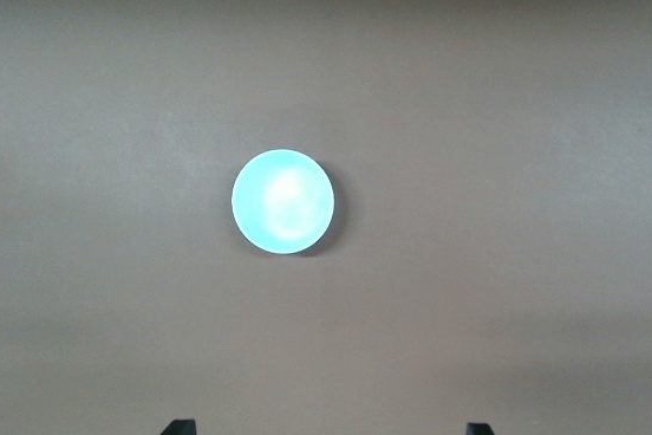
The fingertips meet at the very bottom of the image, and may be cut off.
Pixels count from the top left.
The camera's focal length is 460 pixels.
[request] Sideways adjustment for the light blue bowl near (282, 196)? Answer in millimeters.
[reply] The side-to-side move that centers the gripper on the light blue bowl near (282, 196) is 87 millimeters to the left.
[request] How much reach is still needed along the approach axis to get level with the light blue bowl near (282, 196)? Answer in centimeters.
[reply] Along the gripper's pointing direction, the light blue bowl near (282, 196) lies ahead of the fingertips by 41.3 centimeters.
